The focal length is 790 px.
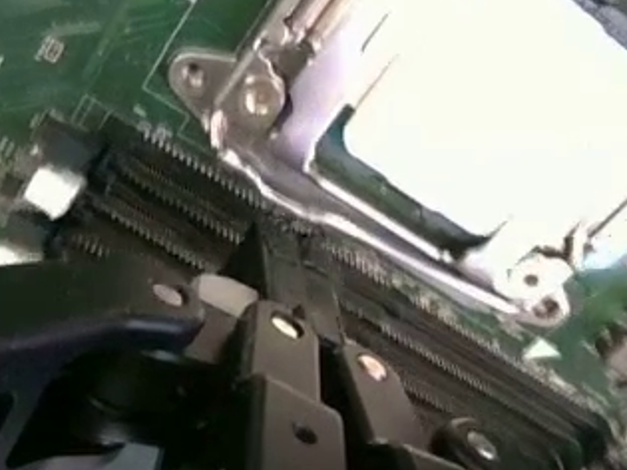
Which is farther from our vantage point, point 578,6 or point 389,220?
point 389,220

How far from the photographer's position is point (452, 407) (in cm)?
19.6

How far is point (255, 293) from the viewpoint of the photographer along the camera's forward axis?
0.446ft

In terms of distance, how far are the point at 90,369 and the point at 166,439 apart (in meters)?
0.016

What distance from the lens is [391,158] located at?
156 mm

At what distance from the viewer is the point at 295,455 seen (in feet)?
0.282

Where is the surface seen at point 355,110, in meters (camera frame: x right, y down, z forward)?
(0.007, -0.023, 0.152)

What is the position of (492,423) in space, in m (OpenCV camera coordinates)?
(0.044, 0.047, 0.198)

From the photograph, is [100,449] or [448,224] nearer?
[100,449]

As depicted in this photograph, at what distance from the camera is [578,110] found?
15.4 centimetres

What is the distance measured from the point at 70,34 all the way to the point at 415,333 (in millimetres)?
98

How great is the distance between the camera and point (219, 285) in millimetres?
132

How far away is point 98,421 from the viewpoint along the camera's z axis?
0.102 meters

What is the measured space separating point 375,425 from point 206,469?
2.9 cm

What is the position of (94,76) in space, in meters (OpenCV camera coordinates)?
(-0.043, -0.031, 0.154)

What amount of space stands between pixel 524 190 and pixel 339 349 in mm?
57

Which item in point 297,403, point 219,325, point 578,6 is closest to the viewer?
point 297,403

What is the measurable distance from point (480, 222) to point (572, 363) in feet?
0.169

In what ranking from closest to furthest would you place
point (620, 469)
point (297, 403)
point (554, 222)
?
point (297, 403) < point (554, 222) < point (620, 469)

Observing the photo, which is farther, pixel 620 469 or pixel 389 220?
pixel 620 469

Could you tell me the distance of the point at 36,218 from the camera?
0.151 meters

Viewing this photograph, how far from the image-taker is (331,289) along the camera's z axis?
148mm
